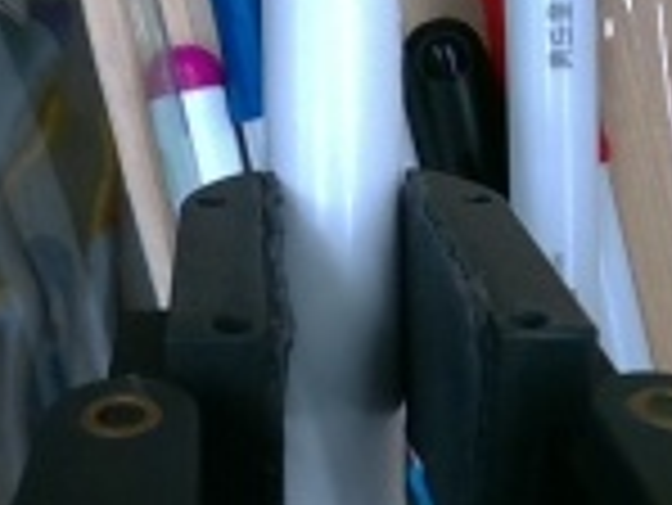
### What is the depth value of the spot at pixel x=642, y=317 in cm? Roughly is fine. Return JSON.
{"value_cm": 20}

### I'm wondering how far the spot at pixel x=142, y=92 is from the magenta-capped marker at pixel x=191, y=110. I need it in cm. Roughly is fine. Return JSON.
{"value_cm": 2}

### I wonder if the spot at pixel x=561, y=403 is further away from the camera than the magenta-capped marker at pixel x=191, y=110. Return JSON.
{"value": false}

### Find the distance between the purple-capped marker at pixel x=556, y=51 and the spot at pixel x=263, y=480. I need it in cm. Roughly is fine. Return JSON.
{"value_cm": 11}

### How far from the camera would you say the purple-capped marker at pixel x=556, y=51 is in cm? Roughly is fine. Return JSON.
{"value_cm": 16}

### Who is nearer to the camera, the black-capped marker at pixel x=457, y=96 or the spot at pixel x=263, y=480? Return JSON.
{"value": "spot at pixel x=263, y=480"}

